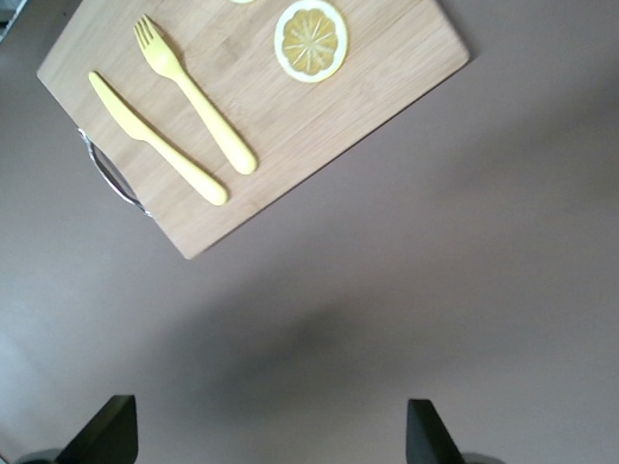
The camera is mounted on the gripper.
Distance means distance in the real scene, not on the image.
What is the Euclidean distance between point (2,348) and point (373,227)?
64.3 centimeters
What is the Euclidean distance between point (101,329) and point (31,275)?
11.9 centimeters
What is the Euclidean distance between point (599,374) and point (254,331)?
33.9 centimeters
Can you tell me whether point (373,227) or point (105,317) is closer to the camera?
point (373,227)
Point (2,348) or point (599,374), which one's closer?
point (599,374)
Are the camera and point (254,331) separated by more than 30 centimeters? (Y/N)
Y
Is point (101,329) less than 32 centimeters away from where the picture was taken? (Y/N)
N
